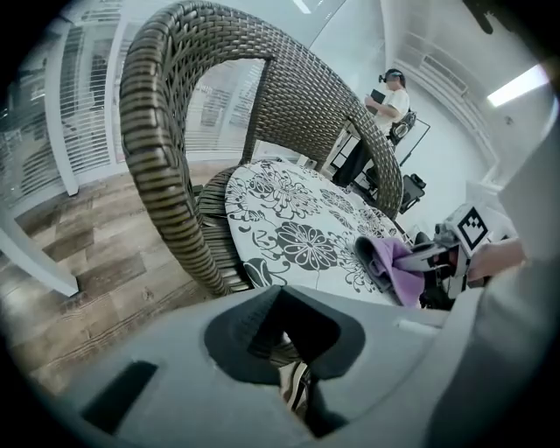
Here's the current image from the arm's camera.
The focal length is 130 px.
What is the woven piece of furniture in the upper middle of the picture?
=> It is a wicker chair with a curved back.
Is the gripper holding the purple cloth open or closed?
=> Closed on the cloth
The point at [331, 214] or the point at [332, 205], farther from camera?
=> The point at [332, 205].
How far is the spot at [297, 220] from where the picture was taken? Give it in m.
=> Around 0.183 m.
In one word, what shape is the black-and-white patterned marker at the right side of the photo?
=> Square
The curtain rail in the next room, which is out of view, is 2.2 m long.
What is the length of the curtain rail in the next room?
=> 2.2 m
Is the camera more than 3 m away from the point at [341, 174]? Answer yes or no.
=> No.
